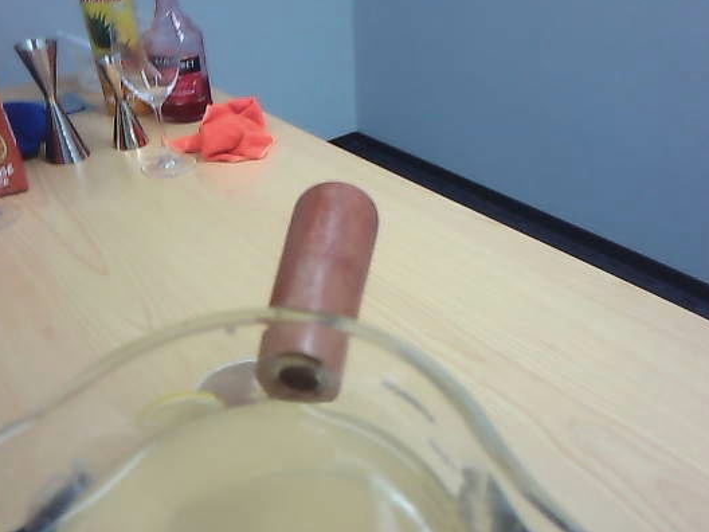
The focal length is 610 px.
How far away from the viewer does the spot at (145, 239) sit?
Answer: About 0.68 m.
Please estimate how far the spot at (368, 145) lies from the spot at (224, 179).
Answer: About 1.78 m.
Estimate depth: the spot at (218, 85).
Answer: About 2.08 m.
